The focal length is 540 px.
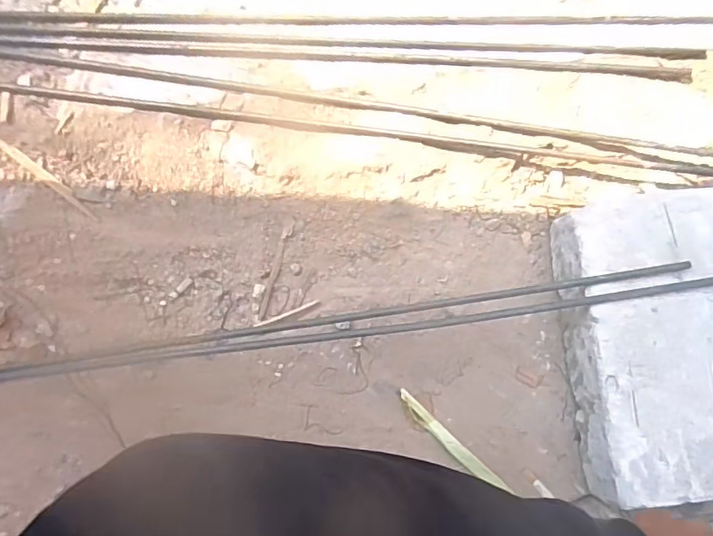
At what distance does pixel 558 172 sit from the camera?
0.65 metres

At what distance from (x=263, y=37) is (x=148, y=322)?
35.5cm

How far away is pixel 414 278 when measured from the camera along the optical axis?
0.64 metres

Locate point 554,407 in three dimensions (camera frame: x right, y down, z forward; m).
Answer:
(0.235, 0.165, 0.601)

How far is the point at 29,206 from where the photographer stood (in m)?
0.63

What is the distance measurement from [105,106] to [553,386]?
603 mm

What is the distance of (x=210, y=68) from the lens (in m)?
0.66

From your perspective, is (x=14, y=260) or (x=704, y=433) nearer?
(x=704, y=433)

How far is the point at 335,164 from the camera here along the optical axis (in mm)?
631

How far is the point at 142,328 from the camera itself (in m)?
0.63

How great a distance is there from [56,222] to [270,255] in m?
0.23

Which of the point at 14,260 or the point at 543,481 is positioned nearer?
the point at 543,481

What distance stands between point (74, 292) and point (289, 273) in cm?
23.9

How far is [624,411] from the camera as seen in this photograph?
0.50 meters

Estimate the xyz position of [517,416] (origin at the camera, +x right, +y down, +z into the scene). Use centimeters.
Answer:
(18.9, 17.4, 59.9)

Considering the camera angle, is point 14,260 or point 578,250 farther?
point 14,260

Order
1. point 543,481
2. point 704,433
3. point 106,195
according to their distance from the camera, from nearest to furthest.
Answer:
point 704,433
point 543,481
point 106,195

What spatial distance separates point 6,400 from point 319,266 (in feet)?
1.23

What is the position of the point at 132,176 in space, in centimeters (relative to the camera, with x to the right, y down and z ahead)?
(-24.7, -10.0, 63.9)

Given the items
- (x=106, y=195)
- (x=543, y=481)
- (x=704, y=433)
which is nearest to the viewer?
(x=704, y=433)

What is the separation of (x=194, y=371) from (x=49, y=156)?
11.14 inches

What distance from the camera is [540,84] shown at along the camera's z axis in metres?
0.64

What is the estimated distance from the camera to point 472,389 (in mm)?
607
